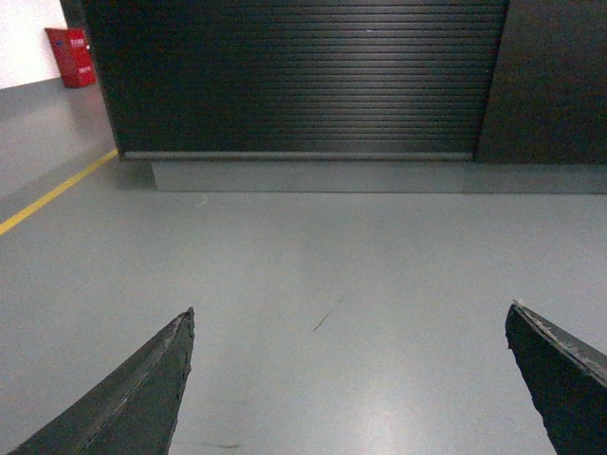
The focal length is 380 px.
> Who's farther from the camera here, the short dark scuff located at <327, 315> or point <545, 356>?
short dark scuff located at <327, 315>
> Is distance camera to point <267, 366> smaller than 36 cm?
no
> Checking: how far is point <460, 37> from my camera right now? Answer in centimeters.
118.5
> Tell me if point <303, 441> is nearer to the camera than 100 cm.
yes
> Distance of point <566, 346> from camera < 20 cm?
yes
> Check whether the distance from the camera to point <358, 133> is below 60 cm.
no
> What's the range from the camera to point <389, 59>? Answer in centimeters.
124.0
